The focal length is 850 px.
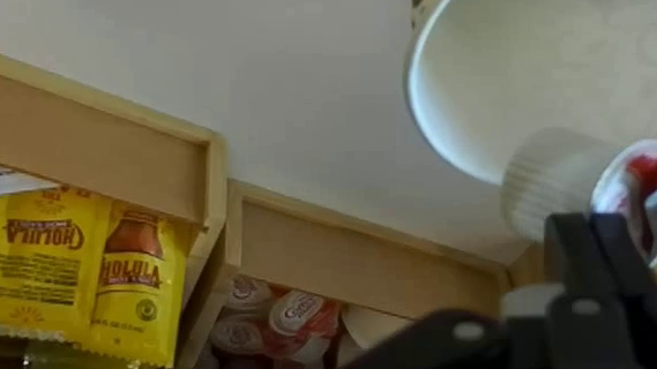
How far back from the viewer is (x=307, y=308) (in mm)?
421

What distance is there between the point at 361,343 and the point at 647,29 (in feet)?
0.816

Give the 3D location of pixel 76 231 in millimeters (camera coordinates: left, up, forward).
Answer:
(92, -17, 332)

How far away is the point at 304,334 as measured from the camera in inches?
17.13

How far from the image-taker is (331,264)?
0.406 meters

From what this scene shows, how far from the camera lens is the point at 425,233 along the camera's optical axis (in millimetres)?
446

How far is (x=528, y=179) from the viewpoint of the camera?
0.182m

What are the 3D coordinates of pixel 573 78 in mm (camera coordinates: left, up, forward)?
(-77, 33, 260)

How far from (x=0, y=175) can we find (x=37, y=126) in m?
0.024

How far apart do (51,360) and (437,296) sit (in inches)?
7.30

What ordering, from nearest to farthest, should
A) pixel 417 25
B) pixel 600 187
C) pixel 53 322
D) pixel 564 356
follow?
pixel 564 356
pixel 600 187
pixel 417 25
pixel 53 322

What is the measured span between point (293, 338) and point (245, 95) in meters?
0.136

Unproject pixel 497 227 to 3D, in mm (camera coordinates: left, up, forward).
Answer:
(-90, -23, 445)

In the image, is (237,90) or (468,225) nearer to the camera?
(237,90)

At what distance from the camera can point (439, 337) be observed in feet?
0.383

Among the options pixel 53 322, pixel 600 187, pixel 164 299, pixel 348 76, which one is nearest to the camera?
pixel 600 187

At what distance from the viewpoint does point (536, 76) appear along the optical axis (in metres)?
0.261

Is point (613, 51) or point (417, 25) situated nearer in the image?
point (417, 25)

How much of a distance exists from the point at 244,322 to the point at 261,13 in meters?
0.163

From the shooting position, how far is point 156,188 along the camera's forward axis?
34.7 centimetres

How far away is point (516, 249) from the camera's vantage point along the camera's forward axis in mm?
459
